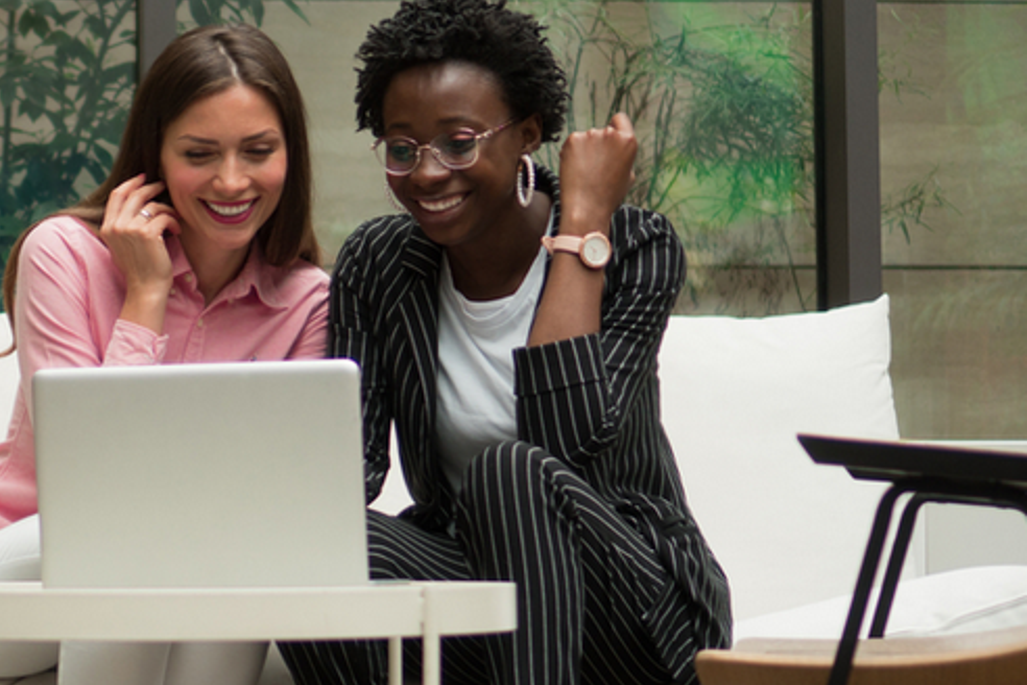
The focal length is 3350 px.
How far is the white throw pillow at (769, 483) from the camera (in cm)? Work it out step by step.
Edges: (777, 316), (777, 611)
Physical size ≈ 35.4 cm
Size in the image = 611 - 316 = 295 px
Distance = focal length · physical size / size in the image = 3350 · 35.4 / 295 = 402.0 cm
